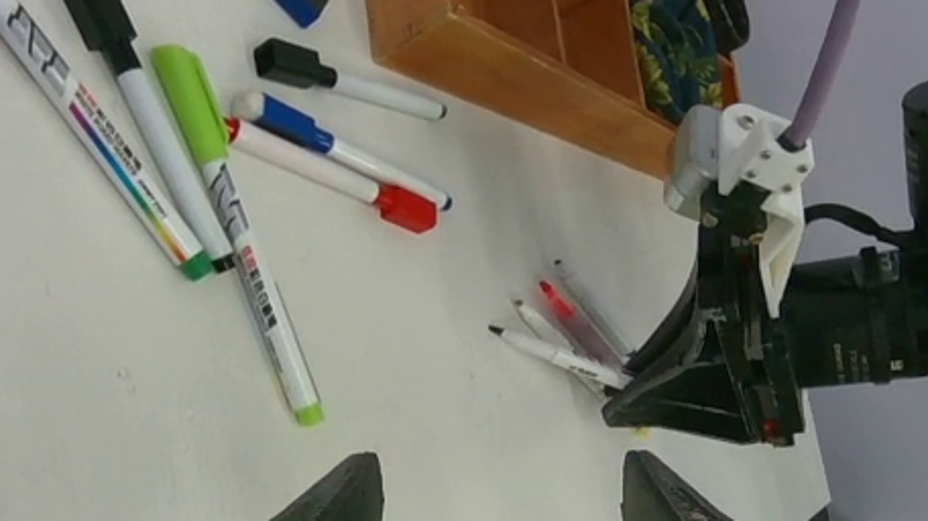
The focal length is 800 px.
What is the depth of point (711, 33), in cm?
52.5
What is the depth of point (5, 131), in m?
0.230
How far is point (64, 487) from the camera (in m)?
0.225
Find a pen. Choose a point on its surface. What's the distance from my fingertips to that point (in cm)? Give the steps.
Where the fingertips would meet: at (498, 469), depth ~ 14.9 cm
Pen: at (180, 72), depth ~ 26.9 cm
Ahead = object depth - fingertip depth = 26.9 - 14.9 = 12.0 cm
Right of the fingertips ~ -11.1 cm
Down from the fingertips ~ -12.0 cm
Straight-line distance = sqrt(ahead**2 + right**2 + down**2) = sqrt(12.0**2 + (-11.1)**2 + (-12.0)**2) = 20.3 cm
